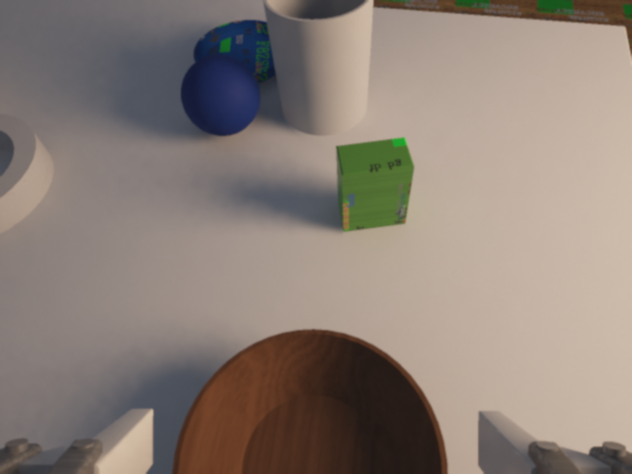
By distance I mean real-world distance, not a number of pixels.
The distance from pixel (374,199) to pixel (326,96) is 9.1 cm.
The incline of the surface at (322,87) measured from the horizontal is 89 degrees.
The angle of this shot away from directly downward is 35 degrees.
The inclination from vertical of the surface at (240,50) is 90 degrees.
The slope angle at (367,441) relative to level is 0 degrees.
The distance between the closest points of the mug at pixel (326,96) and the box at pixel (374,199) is 6.5 cm.
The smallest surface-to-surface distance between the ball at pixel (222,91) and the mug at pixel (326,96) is 1.4 cm.
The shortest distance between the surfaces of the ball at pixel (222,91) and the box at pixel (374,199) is 8.8 cm.
